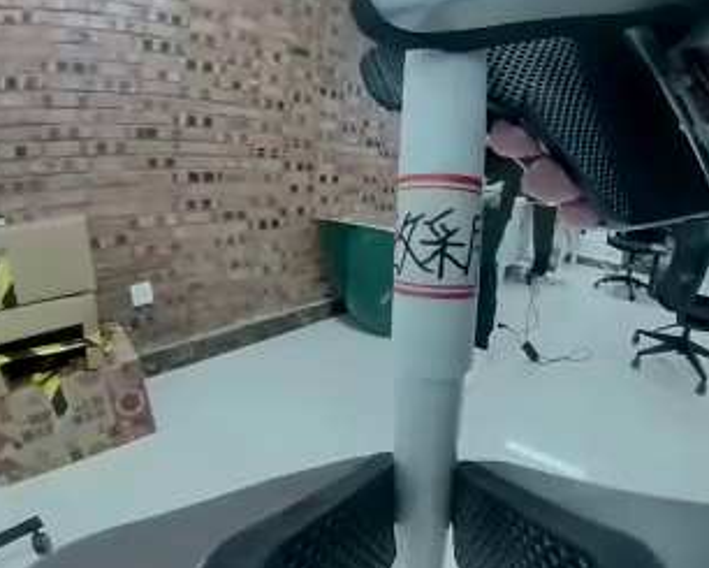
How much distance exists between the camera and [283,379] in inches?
61.94

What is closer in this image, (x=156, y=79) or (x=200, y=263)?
(x=156, y=79)

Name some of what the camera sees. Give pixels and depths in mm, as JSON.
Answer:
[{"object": "white pole", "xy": [436, 367], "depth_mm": 73}]

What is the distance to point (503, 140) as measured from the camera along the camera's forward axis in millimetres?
112

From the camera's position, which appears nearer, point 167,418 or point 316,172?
point 167,418

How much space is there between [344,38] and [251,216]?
114.9cm

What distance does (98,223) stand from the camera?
125.2cm

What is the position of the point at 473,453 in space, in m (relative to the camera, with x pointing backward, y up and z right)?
(-1.100, -0.596, 0.397)

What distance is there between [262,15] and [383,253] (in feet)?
4.311

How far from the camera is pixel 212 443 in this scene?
1.162m

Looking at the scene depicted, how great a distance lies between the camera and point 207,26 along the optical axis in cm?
129.2

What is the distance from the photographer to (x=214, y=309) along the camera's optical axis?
170.2cm

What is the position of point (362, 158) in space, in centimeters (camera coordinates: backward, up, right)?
(-212.3, 78.5, 3.7)

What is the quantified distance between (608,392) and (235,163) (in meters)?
2.075

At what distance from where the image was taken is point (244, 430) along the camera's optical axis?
1.239m

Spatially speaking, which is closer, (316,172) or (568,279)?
(316,172)

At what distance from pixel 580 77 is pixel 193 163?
1.633 metres

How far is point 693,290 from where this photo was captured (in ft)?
4.096
